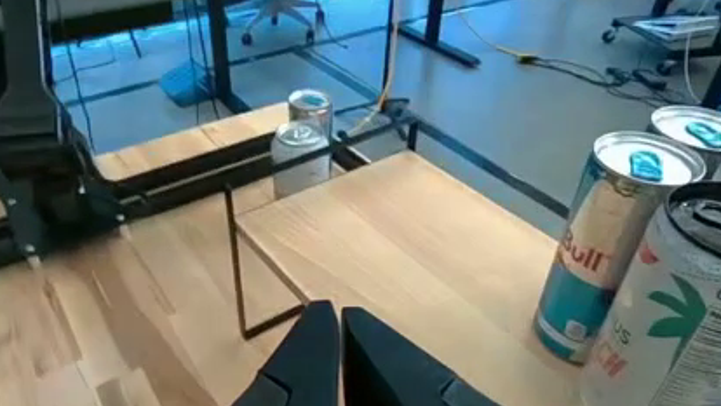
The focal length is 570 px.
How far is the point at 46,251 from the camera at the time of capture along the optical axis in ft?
2.00

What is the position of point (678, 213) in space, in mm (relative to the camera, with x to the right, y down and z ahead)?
(124, 4, 235)

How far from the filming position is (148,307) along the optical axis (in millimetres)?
569

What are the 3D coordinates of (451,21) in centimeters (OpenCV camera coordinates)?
(58.1, -117.3, 380.5)

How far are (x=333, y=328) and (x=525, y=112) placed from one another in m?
2.90

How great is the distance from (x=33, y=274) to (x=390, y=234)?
1.373 ft

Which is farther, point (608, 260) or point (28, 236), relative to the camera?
point (28, 236)

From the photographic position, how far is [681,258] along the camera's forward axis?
0.22m

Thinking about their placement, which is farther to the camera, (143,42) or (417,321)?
(143,42)

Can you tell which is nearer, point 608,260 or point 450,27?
point 608,260

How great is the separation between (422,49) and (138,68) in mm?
1651

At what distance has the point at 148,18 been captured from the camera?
3.280ft

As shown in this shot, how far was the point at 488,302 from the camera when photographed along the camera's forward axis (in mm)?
401

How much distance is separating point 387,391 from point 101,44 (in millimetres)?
3751

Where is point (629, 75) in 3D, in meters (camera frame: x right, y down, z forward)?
(1.416, -0.671, 3.189)

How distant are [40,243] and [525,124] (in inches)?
96.53

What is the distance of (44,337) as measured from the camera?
0.53 m

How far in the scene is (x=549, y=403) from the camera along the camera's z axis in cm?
33.6

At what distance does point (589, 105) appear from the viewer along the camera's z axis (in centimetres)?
293.4

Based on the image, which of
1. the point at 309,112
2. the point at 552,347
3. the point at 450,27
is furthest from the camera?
the point at 450,27

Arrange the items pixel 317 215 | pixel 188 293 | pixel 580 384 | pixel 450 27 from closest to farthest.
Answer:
pixel 580 384 → pixel 317 215 → pixel 188 293 → pixel 450 27

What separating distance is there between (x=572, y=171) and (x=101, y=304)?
7.201ft

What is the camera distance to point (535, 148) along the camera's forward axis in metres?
2.57
